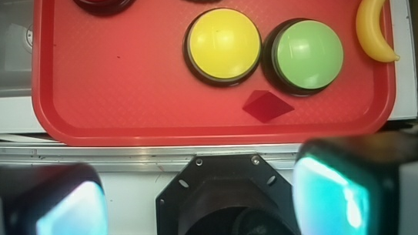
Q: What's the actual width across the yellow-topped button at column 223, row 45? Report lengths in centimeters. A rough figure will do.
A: 8cm
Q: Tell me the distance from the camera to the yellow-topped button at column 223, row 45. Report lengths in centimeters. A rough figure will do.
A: 26cm
